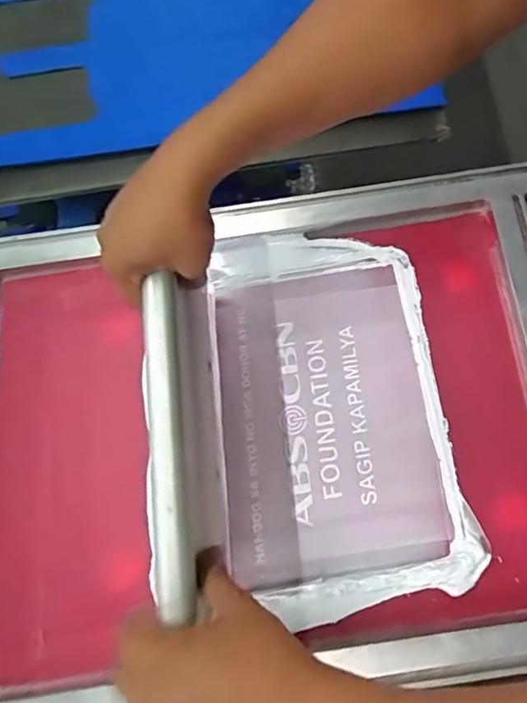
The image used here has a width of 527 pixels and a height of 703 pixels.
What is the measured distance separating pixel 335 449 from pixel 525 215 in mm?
326

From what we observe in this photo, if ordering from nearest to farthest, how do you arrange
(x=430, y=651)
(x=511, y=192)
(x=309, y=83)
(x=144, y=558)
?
(x=309, y=83) < (x=430, y=651) < (x=511, y=192) < (x=144, y=558)

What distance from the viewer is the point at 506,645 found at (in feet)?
1.450

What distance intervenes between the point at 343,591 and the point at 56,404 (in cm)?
34.6

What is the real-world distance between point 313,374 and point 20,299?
1.088 feet

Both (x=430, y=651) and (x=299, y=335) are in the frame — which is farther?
(x=299, y=335)

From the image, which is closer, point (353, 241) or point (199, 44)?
point (353, 241)

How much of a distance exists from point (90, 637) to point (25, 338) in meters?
0.301

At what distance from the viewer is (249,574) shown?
20.68 inches

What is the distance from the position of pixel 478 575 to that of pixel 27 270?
564 millimetres

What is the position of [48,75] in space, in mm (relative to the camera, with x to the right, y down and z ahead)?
(-270, -363, 689)

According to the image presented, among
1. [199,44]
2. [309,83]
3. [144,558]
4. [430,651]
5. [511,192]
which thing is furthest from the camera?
[199,44]

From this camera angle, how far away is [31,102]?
0.702 m

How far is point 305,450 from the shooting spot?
53.5 cm

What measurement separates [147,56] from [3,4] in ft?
0.634

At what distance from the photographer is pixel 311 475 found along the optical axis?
20.85 inches

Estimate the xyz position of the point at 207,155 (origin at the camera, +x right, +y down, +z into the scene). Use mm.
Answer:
(-35, -136, 349)

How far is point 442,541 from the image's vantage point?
19.31 inches

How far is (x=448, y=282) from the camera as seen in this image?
541 millimetres

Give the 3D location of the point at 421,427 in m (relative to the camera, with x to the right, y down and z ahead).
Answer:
(0.166, 0.075, 0.519)

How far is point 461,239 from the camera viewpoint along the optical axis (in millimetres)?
543

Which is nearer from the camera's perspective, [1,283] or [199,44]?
[1,283]

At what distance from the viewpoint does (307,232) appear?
0.573 metres
